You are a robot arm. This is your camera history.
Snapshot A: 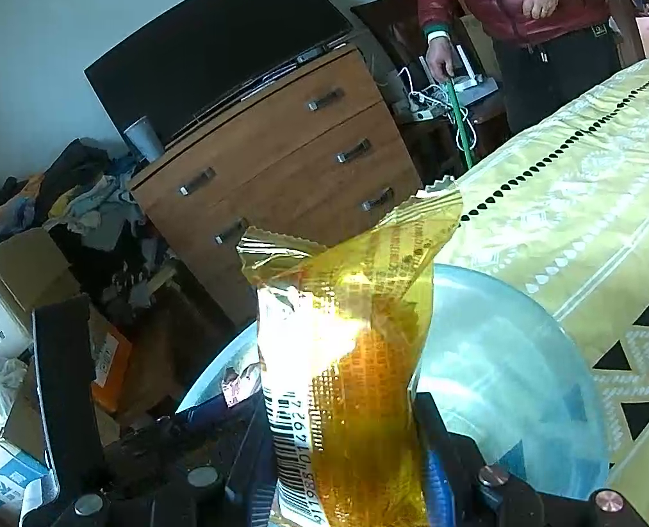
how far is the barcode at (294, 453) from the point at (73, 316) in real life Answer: 99 mm.
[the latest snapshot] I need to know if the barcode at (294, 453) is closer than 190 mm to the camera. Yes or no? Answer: Yes.
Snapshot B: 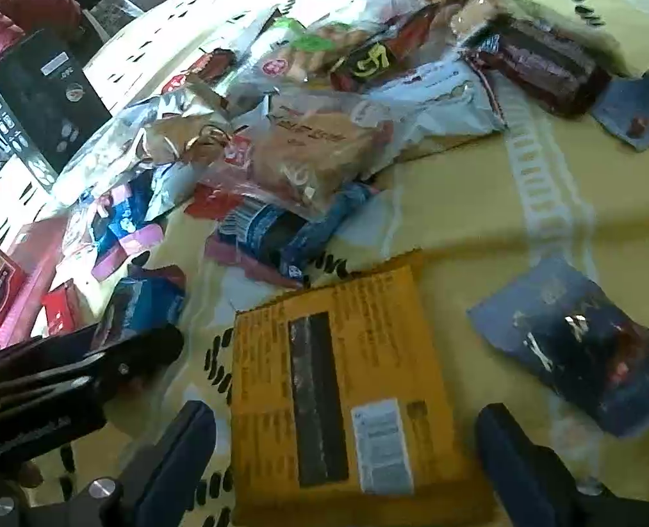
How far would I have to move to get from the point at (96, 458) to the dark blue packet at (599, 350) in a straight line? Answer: 219 mm.
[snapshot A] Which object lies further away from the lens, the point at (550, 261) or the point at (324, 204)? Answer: The point at (324, 204).
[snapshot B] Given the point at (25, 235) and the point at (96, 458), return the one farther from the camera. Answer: The point at (25, 235).
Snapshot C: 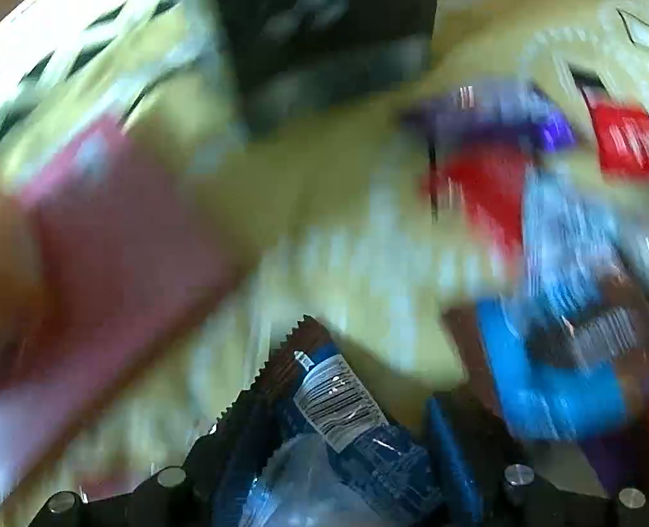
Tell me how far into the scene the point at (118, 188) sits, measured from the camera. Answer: 139 mm.
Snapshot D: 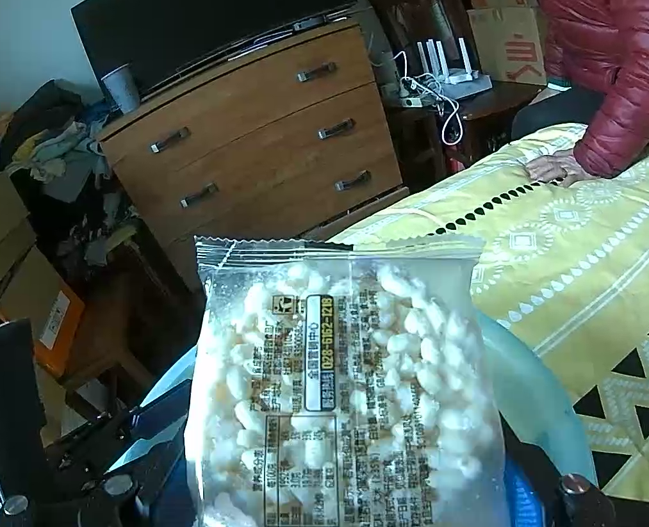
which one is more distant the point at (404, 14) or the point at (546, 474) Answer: The point at (404, 14).
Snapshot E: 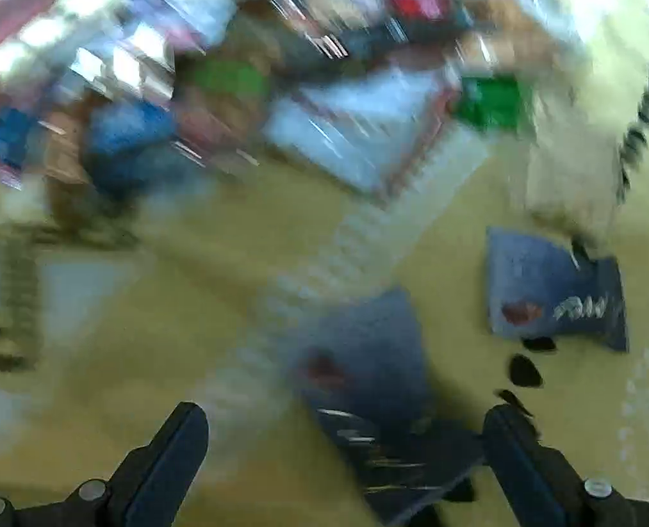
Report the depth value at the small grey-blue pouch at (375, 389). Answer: 117 mm.
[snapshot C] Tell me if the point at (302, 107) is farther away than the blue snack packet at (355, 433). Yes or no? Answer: Yes.
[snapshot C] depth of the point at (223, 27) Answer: 121 mm.
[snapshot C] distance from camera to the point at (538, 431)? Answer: 79 mm.
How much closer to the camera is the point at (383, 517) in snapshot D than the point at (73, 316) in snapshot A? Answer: 47 mm.
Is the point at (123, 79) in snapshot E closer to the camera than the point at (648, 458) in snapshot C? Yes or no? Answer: No.
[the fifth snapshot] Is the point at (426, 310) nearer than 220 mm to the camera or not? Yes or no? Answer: Yes.
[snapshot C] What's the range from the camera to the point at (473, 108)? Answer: 138 mm.
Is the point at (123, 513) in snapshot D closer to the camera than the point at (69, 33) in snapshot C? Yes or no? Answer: Yes.
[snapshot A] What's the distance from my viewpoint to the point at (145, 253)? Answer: 1047 mm.
